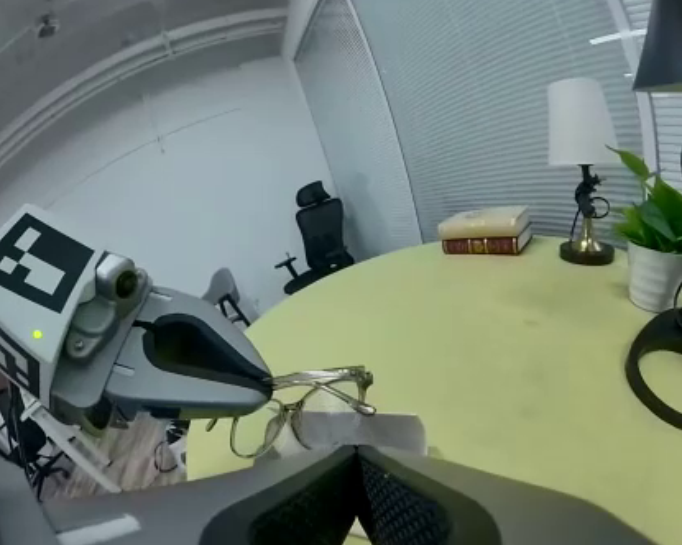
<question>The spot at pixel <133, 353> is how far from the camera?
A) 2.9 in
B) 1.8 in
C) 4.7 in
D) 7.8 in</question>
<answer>C</answer>
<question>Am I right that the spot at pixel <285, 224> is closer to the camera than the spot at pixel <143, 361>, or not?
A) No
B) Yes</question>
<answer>A</answer>
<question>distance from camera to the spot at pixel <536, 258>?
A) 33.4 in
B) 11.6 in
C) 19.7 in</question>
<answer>C</answer>
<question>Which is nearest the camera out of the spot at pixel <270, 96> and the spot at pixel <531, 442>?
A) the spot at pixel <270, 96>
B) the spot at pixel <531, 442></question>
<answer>B</answer>
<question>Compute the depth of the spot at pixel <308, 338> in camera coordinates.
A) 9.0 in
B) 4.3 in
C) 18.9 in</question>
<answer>C</answer>
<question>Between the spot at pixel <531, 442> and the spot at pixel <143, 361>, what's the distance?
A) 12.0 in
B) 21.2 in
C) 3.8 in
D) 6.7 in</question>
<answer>A</answer>
